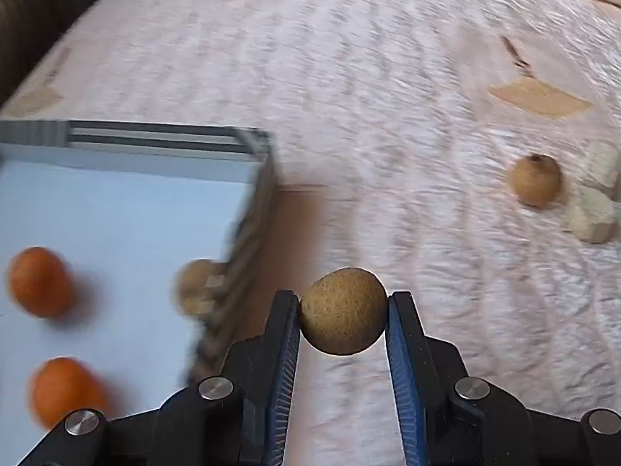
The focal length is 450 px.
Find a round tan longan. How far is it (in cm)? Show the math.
Pixel: (343, 320)
Endpoints: (300, 311), (387, 311)
Apparent size = 387 - 300 = 87 px
Physical size ≈ 2.3 cm
Depth = focal length · physical size / apparent size = 450 · 2.3 / 87 = 11.9 cm
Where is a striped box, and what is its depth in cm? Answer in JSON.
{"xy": [241, 249], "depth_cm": 17.2}
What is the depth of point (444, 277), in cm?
18.8
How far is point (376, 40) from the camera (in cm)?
32.1
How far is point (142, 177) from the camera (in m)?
0.232
